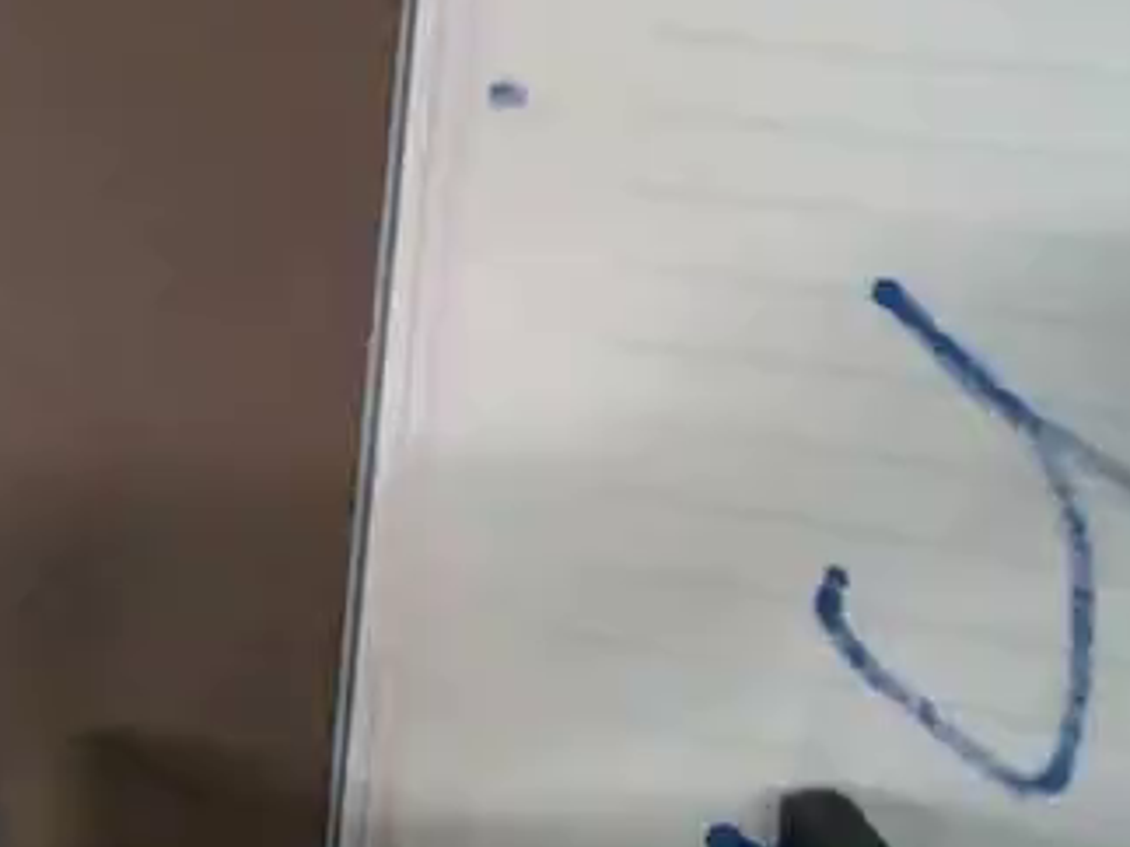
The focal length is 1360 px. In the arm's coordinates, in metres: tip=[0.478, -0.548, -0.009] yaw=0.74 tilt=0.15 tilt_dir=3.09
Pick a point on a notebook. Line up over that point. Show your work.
Notebook: at (974, 351)
Spot straight below the gripper: (393, 791)
Gap right in the image: about 0.061 m
Gap up in the image: about 0.051 m
Image right, in the arm's axes = (cos(yaw), sin(yaw)) = (cos(0.74), sin(0.74)) = (0.738, 0.674)
Image up, in the arm's axes = (-sin(yaw), cos(yaw)) = (-0.674, 0.738)
Move = gap right * image right + gap up * image up = 0.061 * (0.738, 0.674) + 0.051 * (-0.674, 0.738) = (0.011, 0.079) m
Target = tip + move = (0.478, -0.548) + (0.011, 0.079) = (0.489, -0.469) m
Length of the move = sqrt(0.011^2 + 0.079^2) = 0.080 m
Already lined up (within 0.02 m)? 0.080 >= 0.02, so no
